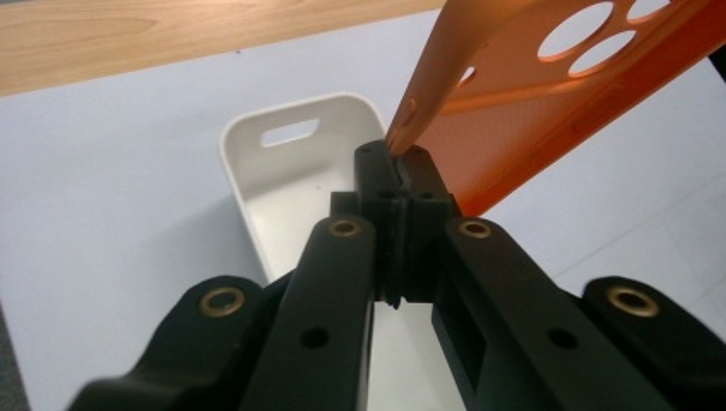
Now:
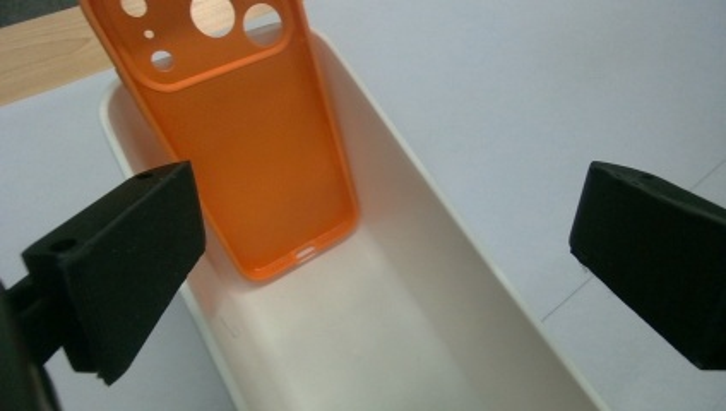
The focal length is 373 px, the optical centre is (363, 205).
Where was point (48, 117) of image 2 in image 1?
[127, 96]
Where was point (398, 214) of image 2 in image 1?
hidden
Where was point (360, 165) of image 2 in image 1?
hidden
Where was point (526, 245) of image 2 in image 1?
hidden
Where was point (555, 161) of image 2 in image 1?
[515, 207]
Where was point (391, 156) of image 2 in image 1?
hidden
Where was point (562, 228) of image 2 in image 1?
hidden
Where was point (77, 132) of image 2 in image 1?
[150, 115]
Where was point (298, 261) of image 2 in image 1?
hidden
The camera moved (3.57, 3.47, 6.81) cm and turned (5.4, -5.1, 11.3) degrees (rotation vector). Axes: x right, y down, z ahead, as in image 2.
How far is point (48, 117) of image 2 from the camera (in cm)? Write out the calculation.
Match in image 1: (127, 96)
Lens distortion: small
With the camera's turn undone = (127, 96) rotated by (-5.4, 5.1, -11.3) degrees = (162, 179)
Shift in x = 162 - 48 = 114 px
Pixels from centre = 162 - 363 = -201 px
Depth = (focal length * move right - pixels from centre * move ahead) / shift = (373 * 3.57 - (-201) * 6.81) / 114 = (1331.61 - (-1368.81)) / 114 = 2700.42 / 114 = 23.7 cm
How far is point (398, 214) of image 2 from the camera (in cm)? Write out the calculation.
Match in image 1: hidden, so can't triangulate
Depth by eye ≈ 17.9 cm
